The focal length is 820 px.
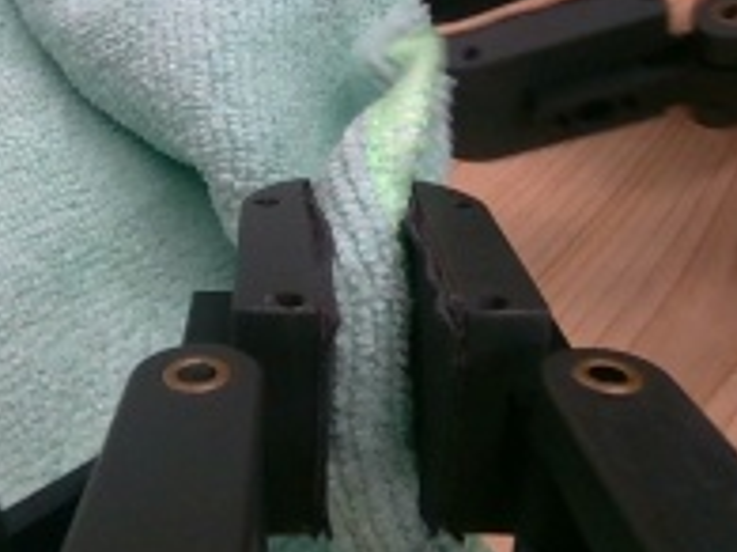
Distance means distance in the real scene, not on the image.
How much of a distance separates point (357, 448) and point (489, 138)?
65mm

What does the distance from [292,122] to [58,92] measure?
0.131 ft

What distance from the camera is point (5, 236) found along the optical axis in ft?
0.352

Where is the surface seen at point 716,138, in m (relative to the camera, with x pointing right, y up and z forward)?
(0.083, 0.033, 0.204)

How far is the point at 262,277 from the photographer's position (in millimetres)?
83

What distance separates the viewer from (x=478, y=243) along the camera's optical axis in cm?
9.1

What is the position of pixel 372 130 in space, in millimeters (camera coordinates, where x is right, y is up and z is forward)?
(0, 19, 109)

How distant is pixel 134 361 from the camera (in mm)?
114

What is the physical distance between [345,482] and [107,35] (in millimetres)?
71

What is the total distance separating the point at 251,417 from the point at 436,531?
0.103ft

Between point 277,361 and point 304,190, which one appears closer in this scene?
point 277,361

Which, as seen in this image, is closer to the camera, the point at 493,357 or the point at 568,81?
the point at 493,357

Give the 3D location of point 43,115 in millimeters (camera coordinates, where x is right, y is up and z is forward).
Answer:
(-50, 25, 122)

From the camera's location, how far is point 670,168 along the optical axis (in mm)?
192

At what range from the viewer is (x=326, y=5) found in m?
0.126

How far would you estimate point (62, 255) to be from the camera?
0.111 meters

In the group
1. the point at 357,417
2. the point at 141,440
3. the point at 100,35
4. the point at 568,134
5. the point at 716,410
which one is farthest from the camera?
the point at 716,410

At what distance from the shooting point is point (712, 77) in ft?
0.404

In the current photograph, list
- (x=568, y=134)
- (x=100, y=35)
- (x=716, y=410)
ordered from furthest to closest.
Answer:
(x=716, y=410) > (x=568, y=134) > (x=100, y=35)

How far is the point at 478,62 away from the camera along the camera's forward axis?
124 millimetres

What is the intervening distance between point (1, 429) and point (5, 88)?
54 mm

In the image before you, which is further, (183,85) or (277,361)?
(183,85)

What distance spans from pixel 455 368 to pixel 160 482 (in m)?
0.031
